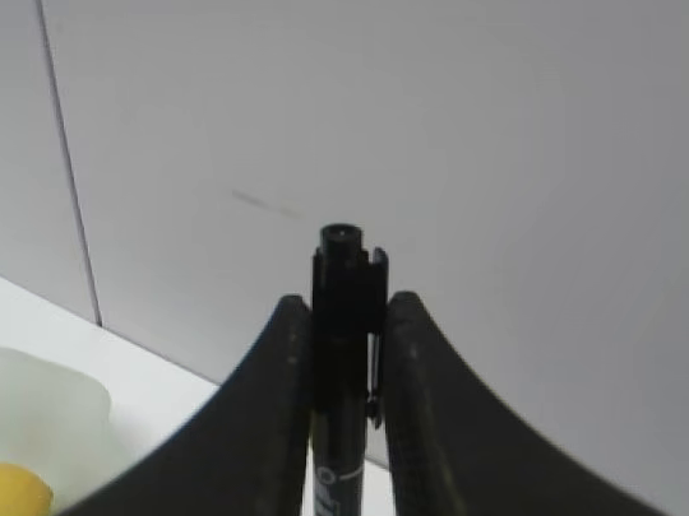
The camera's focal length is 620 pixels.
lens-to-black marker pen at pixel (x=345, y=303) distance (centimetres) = 10.7
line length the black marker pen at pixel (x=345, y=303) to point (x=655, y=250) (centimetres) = 17.5
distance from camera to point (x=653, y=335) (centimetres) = 25.6
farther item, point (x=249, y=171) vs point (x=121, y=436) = point (x=121, y=436)
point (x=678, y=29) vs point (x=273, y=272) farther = point (x=273, y=272)
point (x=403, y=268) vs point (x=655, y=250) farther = point (x=403, y=268)
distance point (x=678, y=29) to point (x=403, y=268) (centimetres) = 15.2
